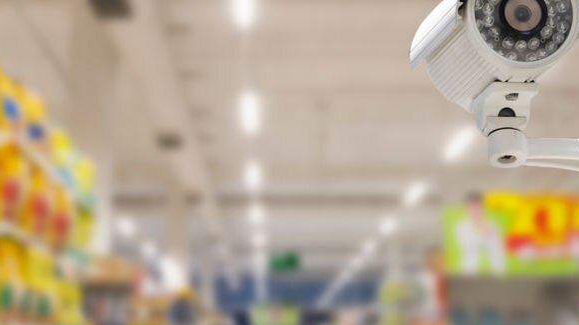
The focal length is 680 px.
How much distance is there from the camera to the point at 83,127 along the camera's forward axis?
705 cm

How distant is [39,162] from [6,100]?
299 millimetres

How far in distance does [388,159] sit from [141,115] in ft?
15.6

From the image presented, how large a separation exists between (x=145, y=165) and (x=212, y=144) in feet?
6.91

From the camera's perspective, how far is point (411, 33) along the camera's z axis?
26.2 inches

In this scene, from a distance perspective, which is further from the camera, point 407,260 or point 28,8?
point 407,260

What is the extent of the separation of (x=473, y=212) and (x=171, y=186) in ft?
32.1

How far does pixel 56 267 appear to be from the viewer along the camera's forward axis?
2.79 meters

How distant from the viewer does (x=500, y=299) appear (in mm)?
5544

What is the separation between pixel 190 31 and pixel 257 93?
5.10ft

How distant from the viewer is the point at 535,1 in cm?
56

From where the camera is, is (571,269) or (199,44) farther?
(199,44)

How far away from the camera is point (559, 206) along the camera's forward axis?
540 centimetres

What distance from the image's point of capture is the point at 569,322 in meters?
5.42

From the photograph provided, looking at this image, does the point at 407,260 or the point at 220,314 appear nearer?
the point at 220,314

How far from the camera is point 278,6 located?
7814 millimetres

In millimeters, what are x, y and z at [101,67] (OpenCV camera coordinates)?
(-2161, -1094, 7730)

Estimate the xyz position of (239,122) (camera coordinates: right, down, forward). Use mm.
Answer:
(-829, -663, 11251)

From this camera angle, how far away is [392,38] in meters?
8.44

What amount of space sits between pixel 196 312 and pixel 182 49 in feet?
13.1

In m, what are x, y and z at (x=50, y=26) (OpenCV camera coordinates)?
(-3.02, -1.72, 8.49)

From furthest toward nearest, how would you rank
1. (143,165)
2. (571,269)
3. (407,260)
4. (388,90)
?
(407,260)
(143,165)
(388,90)
(571,269)

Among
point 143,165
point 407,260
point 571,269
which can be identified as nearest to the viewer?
point 571,269
